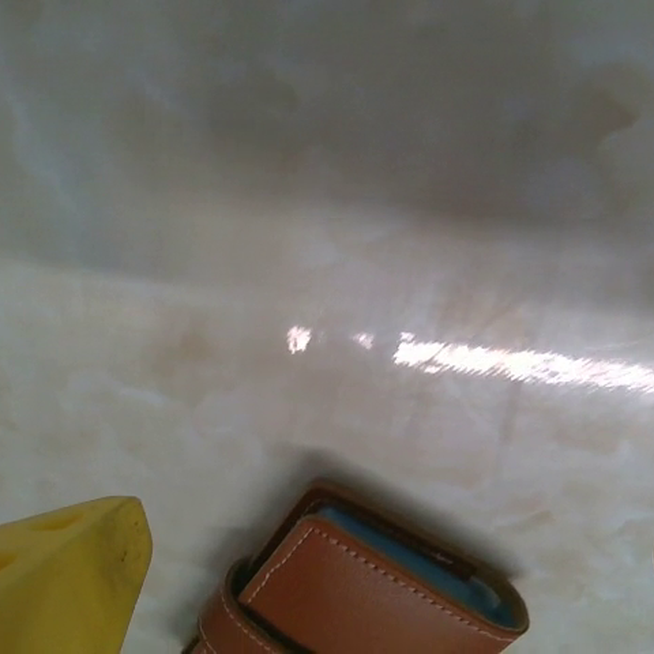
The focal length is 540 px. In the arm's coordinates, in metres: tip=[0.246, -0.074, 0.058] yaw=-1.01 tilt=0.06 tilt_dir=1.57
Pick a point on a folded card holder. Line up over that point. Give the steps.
Folded card holder: pixel (367, 586)
Spot straight below the gripper: (412, 386)
Gap right in the image ~ -0.011 m
Gap up in the image ~ -0.056 m
Image right, in the arm's axes = (cos(yaw), sin(yaw)) = (cos(-1.01), sin(-1.01)) = (0.532, -0.847)
Image up, in the arm's axes = (-sin(yaw), cos(yaw)) = (0.847, 0.532)
Move = gap right * image right + gap up * image up = -0.011 * (0.532, -0.847) + (-0.056) * (0.847, 0.532) = (-0.053, -0.020) m
Target = tip + move = (0.246, -0.074) + (-0.053, -0.020) = (0.193, -0.094) m
Distance to move = sqrt((-0.053)**2 + (-0.020)**2) = 0.057 m
Already lined up (within 0.02 m)? 0.057 >= 0.02, so no
